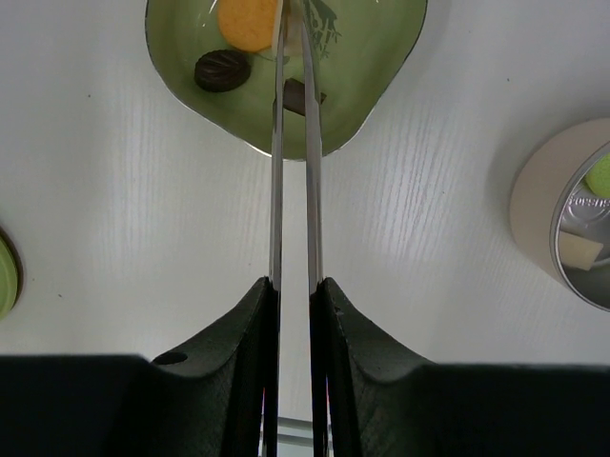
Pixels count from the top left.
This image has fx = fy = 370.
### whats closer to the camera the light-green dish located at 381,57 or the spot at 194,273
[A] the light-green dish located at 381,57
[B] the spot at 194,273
A

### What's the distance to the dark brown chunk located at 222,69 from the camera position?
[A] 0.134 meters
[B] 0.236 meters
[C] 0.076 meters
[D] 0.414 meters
B

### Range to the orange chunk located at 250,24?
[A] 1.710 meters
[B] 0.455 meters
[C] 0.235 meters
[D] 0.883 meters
C

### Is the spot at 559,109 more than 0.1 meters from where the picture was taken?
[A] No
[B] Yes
B

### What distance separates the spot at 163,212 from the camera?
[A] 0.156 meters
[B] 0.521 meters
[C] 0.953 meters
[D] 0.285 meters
D

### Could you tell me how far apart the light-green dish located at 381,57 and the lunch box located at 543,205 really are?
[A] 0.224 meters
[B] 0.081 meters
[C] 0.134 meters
C

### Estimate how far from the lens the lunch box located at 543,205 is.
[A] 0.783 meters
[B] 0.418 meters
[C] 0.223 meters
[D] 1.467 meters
C

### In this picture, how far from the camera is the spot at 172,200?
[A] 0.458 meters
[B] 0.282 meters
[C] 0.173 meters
B

